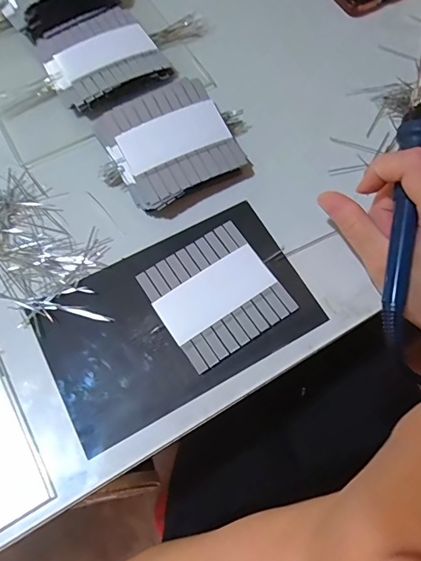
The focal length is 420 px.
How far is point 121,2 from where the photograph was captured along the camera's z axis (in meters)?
0.383

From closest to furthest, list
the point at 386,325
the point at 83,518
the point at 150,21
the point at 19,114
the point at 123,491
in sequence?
the point at 386,325 → the point at 19,114 → the point at 150,21 → the point at 123,491 → the point at 83,518

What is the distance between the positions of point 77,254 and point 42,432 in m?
0.117

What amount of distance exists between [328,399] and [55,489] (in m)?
0.275

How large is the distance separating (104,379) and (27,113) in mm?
223

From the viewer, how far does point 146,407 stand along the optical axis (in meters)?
0.259

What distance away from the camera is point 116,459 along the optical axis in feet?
0.815

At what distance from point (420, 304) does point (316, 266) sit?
0.266ft

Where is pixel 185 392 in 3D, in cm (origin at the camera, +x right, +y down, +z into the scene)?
(-1.5, 7.0, 26.2)

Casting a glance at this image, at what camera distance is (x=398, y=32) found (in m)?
0.374

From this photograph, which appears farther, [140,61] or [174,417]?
[140,61]

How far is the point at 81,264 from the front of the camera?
29.0cm

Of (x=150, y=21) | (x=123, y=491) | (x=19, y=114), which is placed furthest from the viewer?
(x=123, y=491)

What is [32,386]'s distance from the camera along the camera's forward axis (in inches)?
10.18

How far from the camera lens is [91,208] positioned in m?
0.309

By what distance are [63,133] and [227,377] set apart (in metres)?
0.228

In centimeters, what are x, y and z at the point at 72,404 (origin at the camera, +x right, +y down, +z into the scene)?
(-8.4, 7.6, 25.7)

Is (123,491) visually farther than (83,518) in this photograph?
No

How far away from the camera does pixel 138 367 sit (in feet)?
0.870

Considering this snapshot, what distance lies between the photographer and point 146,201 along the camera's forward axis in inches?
11.46

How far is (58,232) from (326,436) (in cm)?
31.9

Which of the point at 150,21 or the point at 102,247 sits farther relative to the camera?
the point at 150,21

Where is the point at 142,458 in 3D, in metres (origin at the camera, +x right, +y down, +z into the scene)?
(-0.040, 0.105, 0.250)
